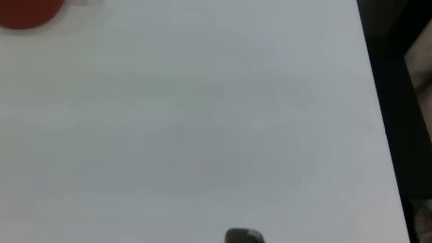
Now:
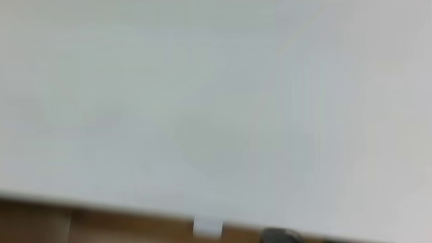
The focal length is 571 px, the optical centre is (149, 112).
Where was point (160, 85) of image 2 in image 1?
[110, 225]
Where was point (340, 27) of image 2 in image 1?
[264, 157]
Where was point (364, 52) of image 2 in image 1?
[289, 176]
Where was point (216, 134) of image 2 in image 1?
out of view
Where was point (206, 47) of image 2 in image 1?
[149, 186]
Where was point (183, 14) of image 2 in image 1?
[124, 159]
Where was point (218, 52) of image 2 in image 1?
[160, 189]
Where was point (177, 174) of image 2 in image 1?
out of view
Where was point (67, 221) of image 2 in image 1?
out of view
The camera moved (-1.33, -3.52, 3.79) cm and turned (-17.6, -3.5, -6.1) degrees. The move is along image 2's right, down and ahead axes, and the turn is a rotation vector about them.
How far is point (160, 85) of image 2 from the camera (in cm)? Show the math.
Match in image 1: (110, 225)
Lens distortion: small
With the camera's turn undone = (110, 225) rotated by (17.6, 3.5, 6.1) degrees = (143, 45)
Shift in y = 45 - 85 = -40 px
Pixels from centre = 45 - 112 = -67 px
Depth = (focal length * move down - pixels from centre * move ahead) / shift = (571 * (-3.52) - (-67) * 3.79) / (-40) = (-2009.92 - (-253.93)) / (-40) = -1755.99 / (-40) = 43.9 cm
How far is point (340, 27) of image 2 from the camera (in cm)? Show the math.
Match in image 1: (264, 157)
Lens distortion: small
With the camera's turn undone = (264, 157) rotated by (17.6, 3.5, 6.1) degrees = (308, -7)
Shift in y = -7 - 27 = -34 px
Pixels from centre = -7 - 112 = -119 px
Depth = (focal length * move down - pixels from centre * move ahead) / shift = (571 * (-3.52) - (-119) * 3.79) / (-34) = (-2009.92 - (-451.01)) / (-34) = -1558.91 / (-34) = 45.9 cm
